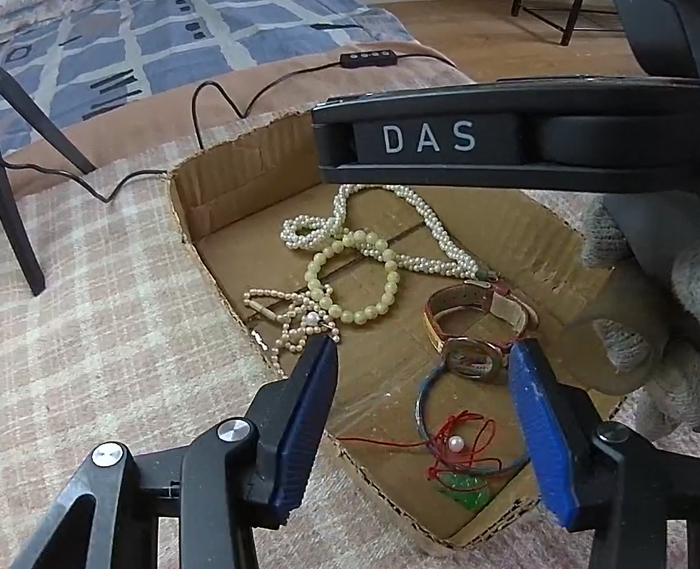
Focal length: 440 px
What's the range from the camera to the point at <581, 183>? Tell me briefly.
The point at <581, 183> is at a depth of 0.065 m.
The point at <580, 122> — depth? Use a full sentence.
From the viewpoint of this photo, the point at <580, 122> is 0.061 m away.
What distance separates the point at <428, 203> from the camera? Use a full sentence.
From the look of it, the point at <428, 203> is 0.313 m from the camera.
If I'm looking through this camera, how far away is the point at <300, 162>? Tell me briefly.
The point at <300, 162> is at a depth of 0.315 m.
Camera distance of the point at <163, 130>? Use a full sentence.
The z-distance from the camera to the point at <163, 130> is 0.384 m.
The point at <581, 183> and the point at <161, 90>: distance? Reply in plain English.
Straight-line distance, the point at <581, 183> to the point at <161, 90>: 0.528 m.
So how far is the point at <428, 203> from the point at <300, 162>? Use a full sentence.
A string stretched from the point at <428, 203> to the point at <300, 162> would measure 0.099 m.
